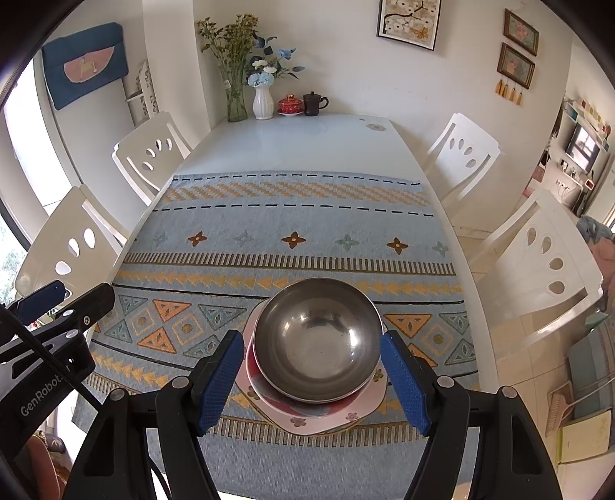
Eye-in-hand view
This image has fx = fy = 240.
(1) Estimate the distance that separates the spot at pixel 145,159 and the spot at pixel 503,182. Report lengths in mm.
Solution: 1914 mm
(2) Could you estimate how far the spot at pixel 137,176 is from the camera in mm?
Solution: 590 mm
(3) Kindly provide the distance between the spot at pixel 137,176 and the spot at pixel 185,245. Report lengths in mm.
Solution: 447 mm
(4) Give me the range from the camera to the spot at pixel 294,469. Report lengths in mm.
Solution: 227 mm
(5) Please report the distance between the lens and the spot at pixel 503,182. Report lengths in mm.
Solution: 1081 mm
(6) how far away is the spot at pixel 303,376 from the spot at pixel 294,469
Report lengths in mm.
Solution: 152 mm
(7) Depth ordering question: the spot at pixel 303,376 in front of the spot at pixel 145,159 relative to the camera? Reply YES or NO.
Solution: YES
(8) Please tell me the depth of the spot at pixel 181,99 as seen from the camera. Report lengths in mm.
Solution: 682 mm
